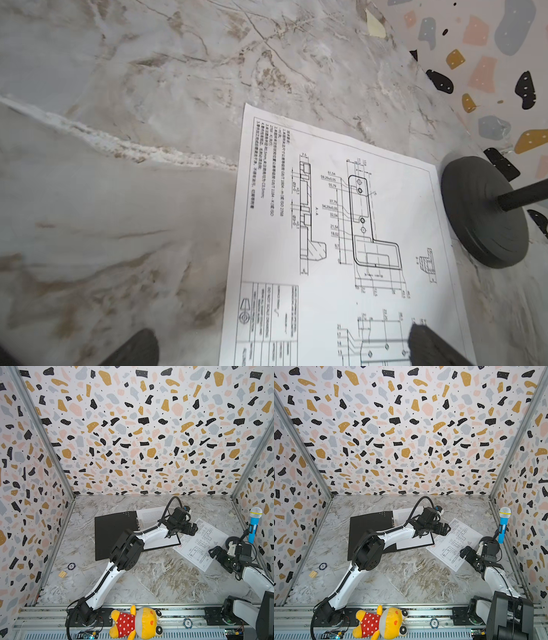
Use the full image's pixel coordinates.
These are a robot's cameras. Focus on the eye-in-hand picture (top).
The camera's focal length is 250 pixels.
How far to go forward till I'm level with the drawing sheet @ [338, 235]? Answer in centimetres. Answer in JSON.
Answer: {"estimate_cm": 9.9}
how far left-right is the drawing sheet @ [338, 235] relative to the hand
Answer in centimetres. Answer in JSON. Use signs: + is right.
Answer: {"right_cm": 4.4}
